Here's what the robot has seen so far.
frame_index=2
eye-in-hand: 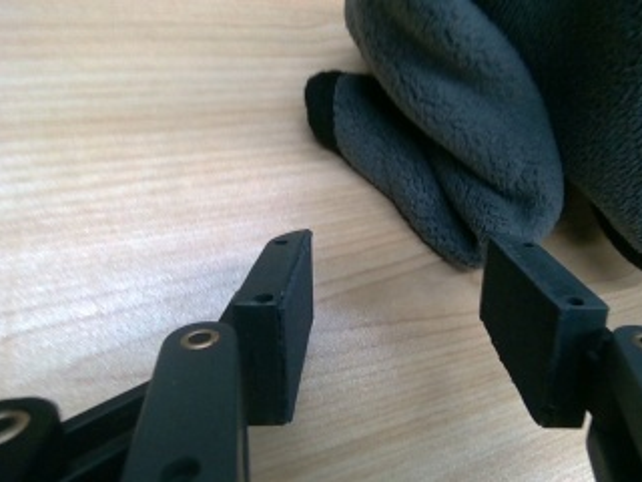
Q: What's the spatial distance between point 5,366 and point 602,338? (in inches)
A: 4.6 in
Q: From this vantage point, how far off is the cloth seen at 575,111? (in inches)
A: 4.3 in
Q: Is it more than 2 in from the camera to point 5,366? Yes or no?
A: Yes
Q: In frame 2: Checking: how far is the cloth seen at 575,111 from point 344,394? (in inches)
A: 3.7 in
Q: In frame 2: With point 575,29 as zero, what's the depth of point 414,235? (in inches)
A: 1.5 in
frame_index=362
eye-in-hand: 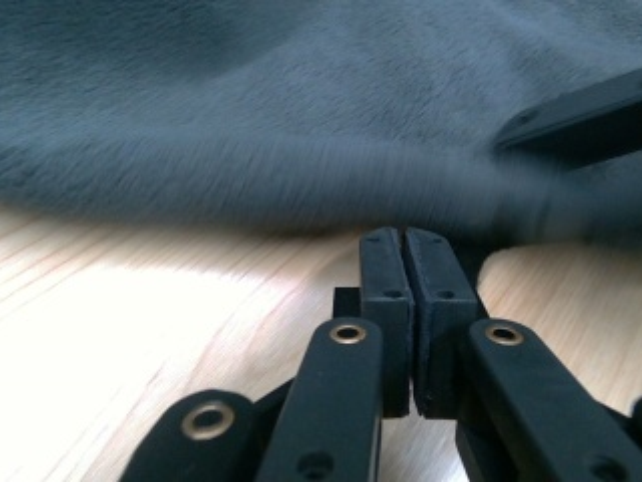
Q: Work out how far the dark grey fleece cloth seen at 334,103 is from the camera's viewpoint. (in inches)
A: 5.0 in
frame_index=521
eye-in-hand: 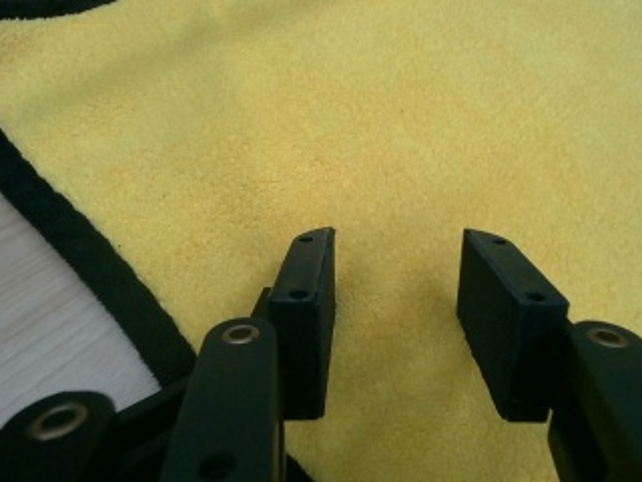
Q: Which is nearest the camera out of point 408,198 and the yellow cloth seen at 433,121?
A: Point 408,198
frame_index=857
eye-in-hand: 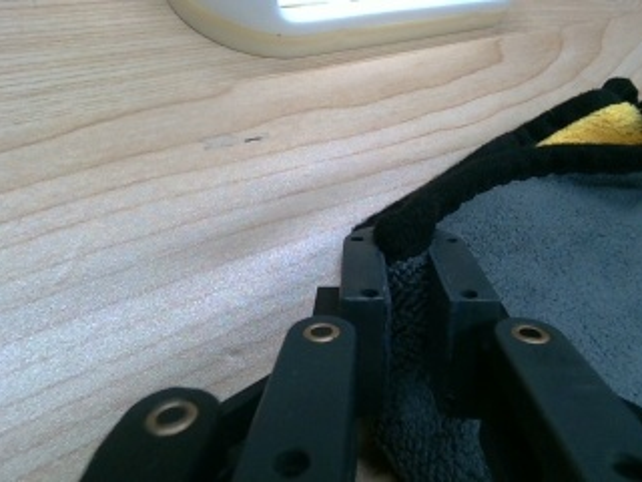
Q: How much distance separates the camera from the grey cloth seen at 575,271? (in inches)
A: 4.6 in
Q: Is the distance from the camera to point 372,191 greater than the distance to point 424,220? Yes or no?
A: Yes
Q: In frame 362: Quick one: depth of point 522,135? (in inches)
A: 4.2 in
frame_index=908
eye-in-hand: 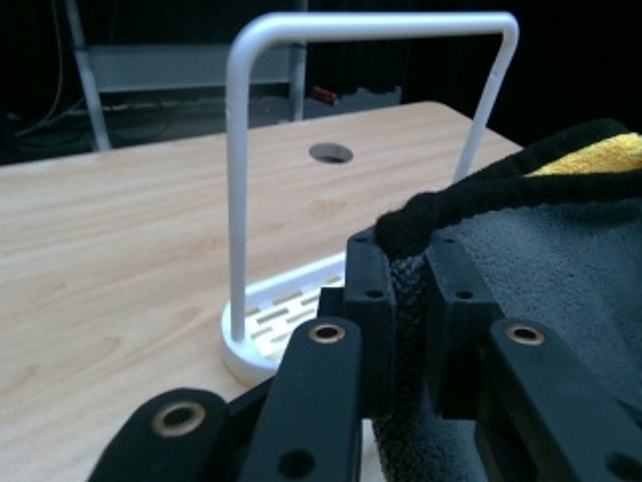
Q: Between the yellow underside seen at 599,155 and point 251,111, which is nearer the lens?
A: The yellow underside seen at 599,155
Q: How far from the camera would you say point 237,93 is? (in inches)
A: 6.0 in
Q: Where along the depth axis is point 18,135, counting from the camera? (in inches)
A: 65.0 in
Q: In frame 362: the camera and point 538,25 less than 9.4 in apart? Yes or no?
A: Yes
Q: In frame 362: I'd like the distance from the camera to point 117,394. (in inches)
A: 3.7 in
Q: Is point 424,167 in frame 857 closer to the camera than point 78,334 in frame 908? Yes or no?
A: Yes
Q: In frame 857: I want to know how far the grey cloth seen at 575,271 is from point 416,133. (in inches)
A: 2.6 in
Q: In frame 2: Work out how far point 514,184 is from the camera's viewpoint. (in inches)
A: 4.6 in
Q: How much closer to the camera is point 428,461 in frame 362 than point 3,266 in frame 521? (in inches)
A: 1.0 in
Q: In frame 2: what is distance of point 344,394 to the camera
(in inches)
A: 4.2 in
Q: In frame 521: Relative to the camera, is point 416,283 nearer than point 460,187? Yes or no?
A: Yes
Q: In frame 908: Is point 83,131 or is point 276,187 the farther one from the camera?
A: Point 83,131
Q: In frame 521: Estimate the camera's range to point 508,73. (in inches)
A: 6.5 in
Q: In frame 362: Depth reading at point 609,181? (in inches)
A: 4.8 in
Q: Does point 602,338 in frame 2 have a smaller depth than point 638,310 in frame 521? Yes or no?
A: Yes
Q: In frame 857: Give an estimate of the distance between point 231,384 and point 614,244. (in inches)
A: 4.9 in
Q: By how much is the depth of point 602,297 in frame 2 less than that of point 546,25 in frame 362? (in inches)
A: 1.5 in
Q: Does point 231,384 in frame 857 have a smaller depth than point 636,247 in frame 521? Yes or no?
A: Yes
